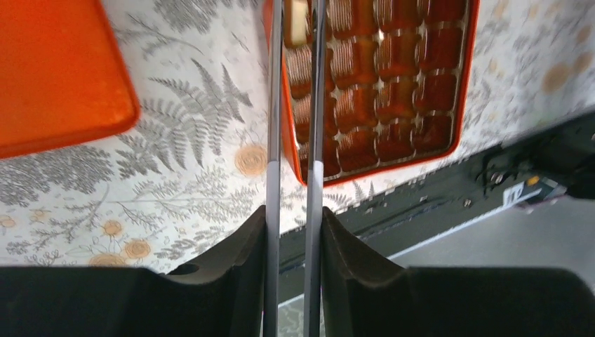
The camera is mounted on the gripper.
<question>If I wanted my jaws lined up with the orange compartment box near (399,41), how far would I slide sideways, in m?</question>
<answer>0.096 metres right</answer>
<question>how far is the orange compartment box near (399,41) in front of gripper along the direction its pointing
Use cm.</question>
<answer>About 19.1 centimetres</answer>
